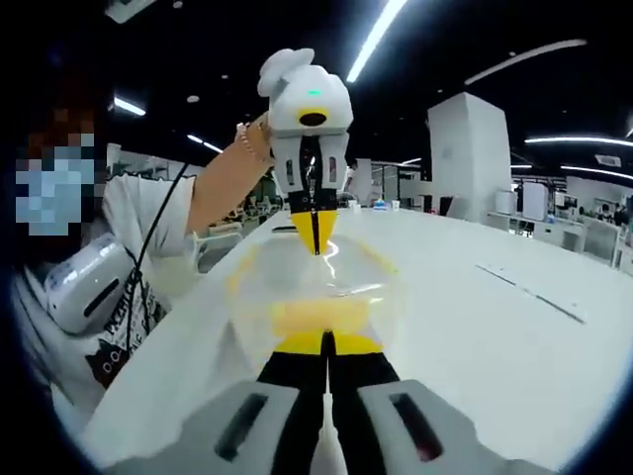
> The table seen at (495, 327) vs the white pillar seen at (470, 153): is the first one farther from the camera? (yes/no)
No
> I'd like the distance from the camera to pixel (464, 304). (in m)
0.230 metres
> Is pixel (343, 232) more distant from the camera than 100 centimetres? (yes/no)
No
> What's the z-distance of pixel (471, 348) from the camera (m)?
0.148 metres
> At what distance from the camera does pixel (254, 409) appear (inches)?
1.8 inches
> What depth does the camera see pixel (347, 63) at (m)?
2.056 metres
